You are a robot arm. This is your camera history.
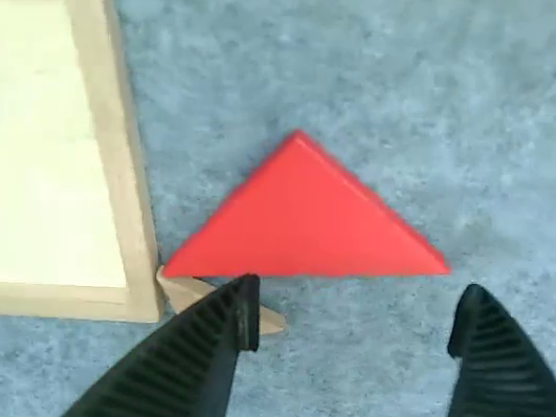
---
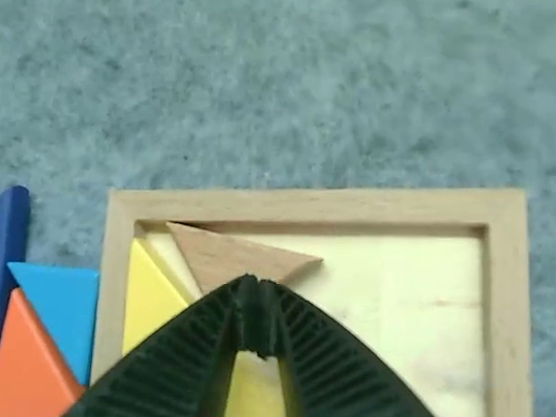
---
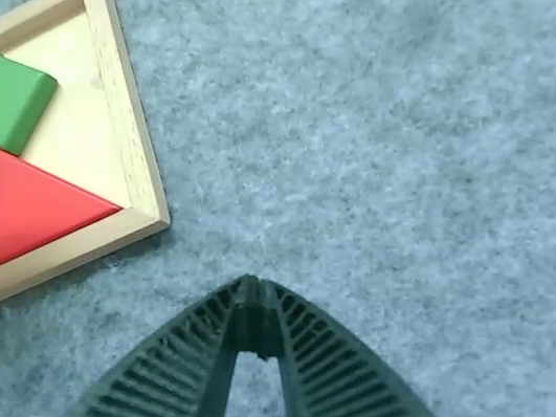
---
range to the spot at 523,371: 129 millimeters
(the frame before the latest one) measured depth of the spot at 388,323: 131 millimeters
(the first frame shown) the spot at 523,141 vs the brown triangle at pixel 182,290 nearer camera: the spot at 523,141
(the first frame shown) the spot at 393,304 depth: 173 millimeters
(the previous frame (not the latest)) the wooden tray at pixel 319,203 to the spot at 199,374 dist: 61 millimeters
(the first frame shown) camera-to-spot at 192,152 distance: 147 millimeters
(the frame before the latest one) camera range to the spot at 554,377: 122 millimeters
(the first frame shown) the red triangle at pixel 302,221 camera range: 148 millimeters
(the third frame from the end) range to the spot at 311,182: 141 millimeters
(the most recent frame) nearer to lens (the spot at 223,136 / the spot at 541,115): the spot at 541,115
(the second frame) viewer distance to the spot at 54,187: 165 millimeters
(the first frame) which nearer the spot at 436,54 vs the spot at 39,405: the spot at 436,54
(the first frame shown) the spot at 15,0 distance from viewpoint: 124 millimeters
